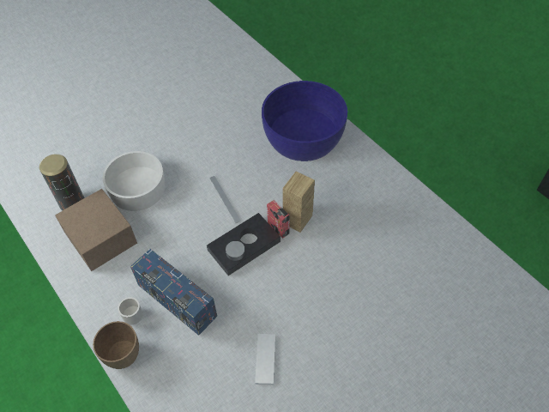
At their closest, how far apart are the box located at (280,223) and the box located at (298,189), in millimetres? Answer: 5
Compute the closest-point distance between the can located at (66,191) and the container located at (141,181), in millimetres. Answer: 48
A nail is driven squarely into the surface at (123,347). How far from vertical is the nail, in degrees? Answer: 0
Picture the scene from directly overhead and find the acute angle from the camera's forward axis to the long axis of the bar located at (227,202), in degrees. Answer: 26
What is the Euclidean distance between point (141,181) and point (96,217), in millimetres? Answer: 156
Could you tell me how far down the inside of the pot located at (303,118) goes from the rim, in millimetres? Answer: 71
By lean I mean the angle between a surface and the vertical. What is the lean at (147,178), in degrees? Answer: 90
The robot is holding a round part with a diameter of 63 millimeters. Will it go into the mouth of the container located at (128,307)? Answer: no
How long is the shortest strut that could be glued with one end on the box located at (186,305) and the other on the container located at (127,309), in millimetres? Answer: 30
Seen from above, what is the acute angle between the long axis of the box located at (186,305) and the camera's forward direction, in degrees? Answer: 49
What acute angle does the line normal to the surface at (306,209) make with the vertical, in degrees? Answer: 90
